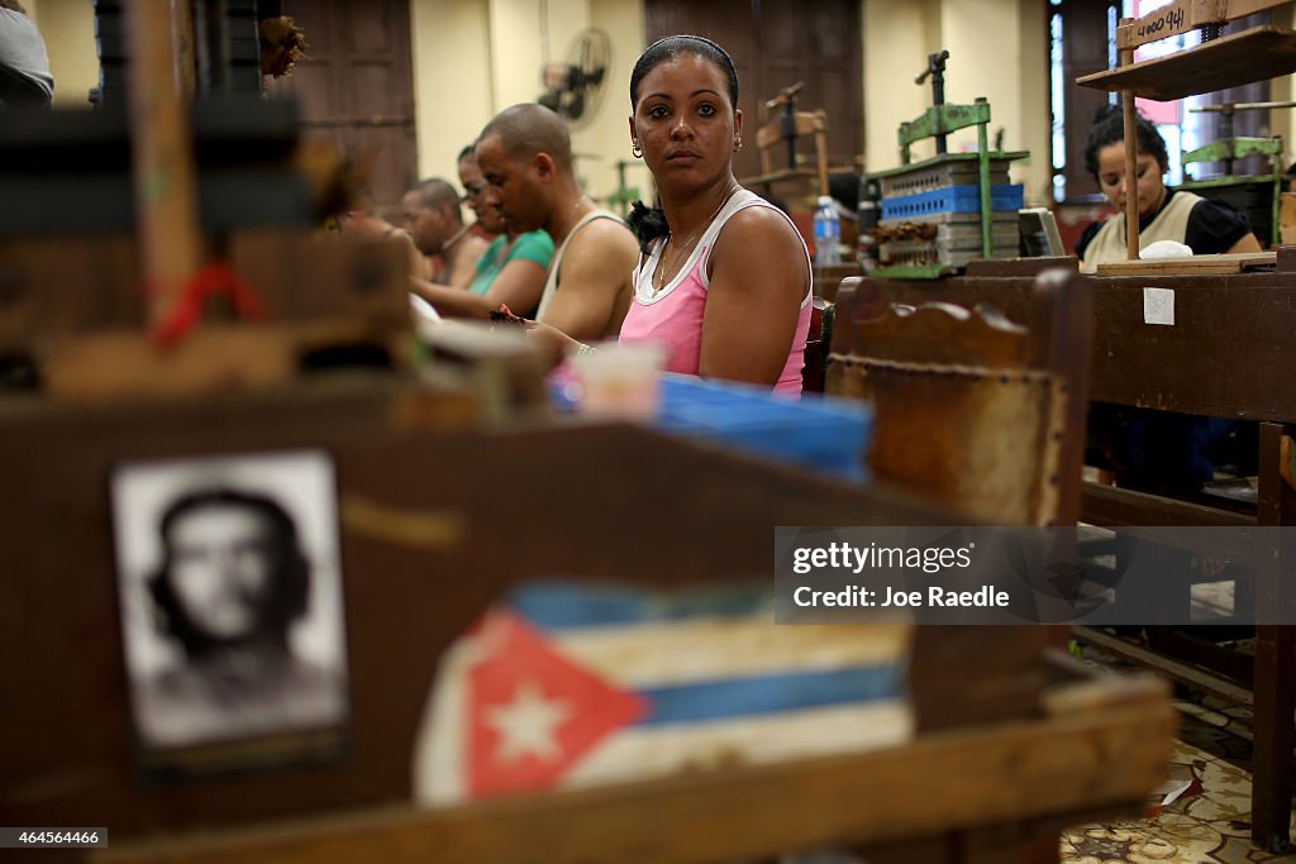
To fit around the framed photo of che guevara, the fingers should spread 13 centimeters.
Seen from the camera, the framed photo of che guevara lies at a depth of 103 centimeters.
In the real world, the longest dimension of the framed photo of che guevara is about 19 centimeters.
